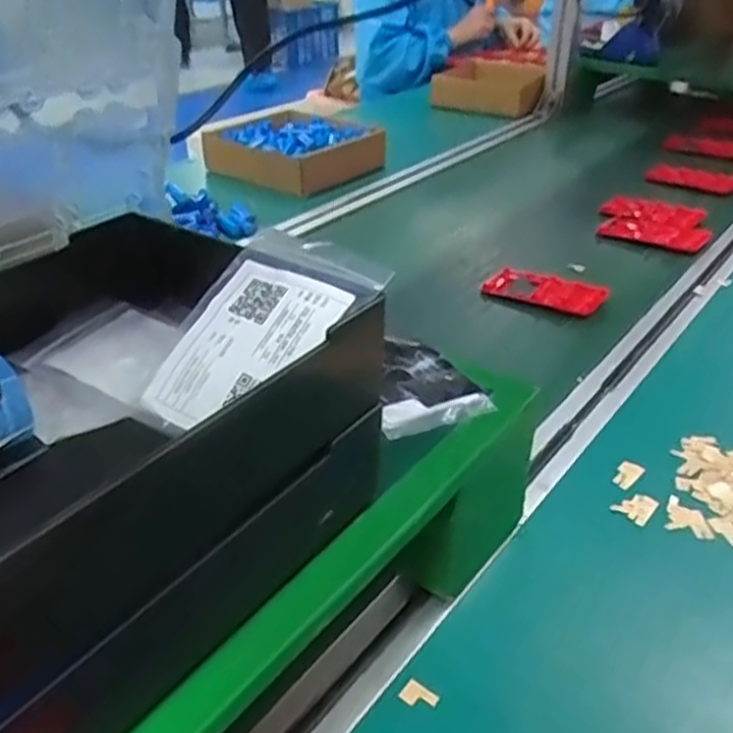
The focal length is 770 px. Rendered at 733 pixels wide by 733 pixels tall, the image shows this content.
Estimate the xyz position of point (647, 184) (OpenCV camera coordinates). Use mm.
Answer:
(380, -247, 1041)

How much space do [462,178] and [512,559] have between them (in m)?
0.550

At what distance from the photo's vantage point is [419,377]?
18.20 inches

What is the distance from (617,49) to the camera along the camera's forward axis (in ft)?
4.818

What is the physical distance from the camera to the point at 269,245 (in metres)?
0.343

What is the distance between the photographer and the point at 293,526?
0.325m

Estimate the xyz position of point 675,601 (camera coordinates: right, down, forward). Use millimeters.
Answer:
(330, 252, 821)

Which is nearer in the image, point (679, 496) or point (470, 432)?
point (470, 432)

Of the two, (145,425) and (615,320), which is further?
(615,320)

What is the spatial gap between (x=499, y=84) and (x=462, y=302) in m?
0.763

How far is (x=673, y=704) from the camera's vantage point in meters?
0.839

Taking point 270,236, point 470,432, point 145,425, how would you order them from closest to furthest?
1. point 145,425
2. point 270,236
3. point 470,432

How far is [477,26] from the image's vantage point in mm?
1944

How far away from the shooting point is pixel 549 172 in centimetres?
105.7

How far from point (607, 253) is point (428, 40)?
112.3 centimetres

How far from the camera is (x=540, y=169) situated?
3.470ft

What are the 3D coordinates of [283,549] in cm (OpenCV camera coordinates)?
(-3.5, 7.7, 32.5)

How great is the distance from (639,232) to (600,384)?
35.4 cm

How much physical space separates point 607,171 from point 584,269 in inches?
10.21

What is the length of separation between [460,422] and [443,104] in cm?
119.8

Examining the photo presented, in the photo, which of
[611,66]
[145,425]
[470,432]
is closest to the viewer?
[145,425]

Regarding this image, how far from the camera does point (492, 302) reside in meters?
0.787

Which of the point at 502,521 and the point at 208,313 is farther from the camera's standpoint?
the point at 502,521
